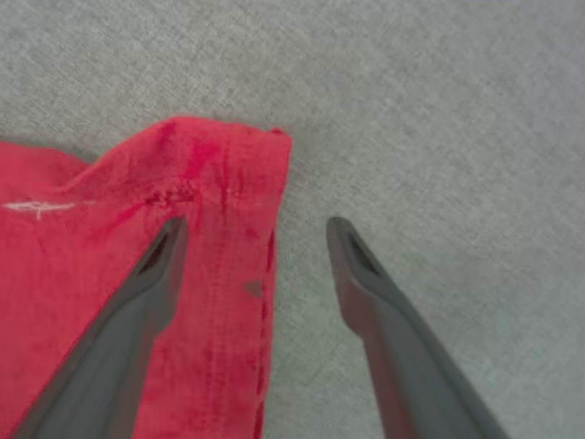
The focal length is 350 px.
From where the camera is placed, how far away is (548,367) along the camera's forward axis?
17.1 cm

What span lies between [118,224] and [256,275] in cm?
4.9

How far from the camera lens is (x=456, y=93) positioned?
0.443 feet

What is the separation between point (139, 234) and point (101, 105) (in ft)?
0.14

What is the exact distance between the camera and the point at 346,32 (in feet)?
0.40

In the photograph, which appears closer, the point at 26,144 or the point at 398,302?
the point at 398,302

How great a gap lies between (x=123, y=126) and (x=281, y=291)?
0.08m

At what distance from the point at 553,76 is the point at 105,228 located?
17.9 centimetres

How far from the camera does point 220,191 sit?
4.32 inches

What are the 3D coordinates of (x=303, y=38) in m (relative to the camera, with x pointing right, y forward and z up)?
(0.004, 0.117, 0.062)

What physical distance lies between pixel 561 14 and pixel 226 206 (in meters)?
0.15

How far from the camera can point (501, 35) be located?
0.449 feet

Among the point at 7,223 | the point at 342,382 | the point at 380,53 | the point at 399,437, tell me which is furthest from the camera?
the point at 342,382

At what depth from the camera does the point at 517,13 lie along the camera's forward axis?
0.452ft

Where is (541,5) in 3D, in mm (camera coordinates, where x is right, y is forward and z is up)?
(97, 140, 84)

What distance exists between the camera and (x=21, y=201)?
10.1 centimetres

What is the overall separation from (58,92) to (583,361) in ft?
0.82

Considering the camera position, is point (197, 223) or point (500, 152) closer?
point (197, 223)

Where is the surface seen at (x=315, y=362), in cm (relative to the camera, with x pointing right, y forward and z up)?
(0.9, 14.1, -5.6)

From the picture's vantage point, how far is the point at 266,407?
14.0cm

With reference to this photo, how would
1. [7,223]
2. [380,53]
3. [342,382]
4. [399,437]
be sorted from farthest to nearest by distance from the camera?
[342,382] > [380,53] > [7,223] > [399,437]

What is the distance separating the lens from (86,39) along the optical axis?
3.98 inches

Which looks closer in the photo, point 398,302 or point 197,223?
point 398,302
